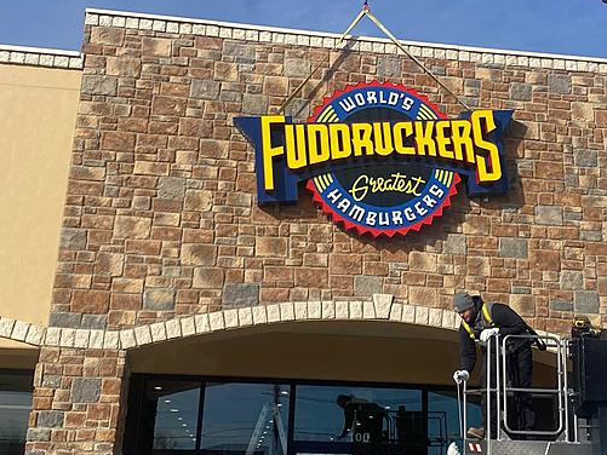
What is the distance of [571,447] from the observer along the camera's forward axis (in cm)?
810

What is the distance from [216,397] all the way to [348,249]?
351cm

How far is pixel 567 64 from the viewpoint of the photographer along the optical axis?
40.9ft

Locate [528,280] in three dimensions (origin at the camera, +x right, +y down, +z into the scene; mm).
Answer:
(3041, 711, 11561)

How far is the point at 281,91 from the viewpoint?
12036mm

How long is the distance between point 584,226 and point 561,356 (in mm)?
3615

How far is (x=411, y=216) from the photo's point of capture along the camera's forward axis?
37.9ft

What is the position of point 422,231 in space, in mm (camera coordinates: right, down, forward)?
(1600, 55, 11617)

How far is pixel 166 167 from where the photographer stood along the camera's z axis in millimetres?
11712

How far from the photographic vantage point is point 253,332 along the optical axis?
38.9ft

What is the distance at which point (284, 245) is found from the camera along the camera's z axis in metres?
11.5

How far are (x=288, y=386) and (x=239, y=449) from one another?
1166 millimetres

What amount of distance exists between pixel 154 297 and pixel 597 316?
585cm

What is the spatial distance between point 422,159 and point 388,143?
1.68 feet

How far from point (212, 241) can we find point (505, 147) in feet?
13.9

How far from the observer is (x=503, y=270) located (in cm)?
1156

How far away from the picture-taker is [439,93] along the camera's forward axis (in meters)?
12.1

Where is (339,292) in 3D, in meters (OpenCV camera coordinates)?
(0.48, 0.84, 11.38)
